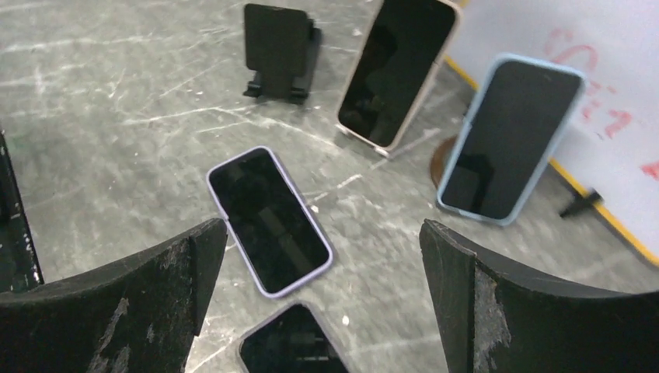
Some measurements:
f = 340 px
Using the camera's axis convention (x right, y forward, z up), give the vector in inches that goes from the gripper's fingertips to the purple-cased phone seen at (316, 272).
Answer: [-0.5, 6.4, -2.4]
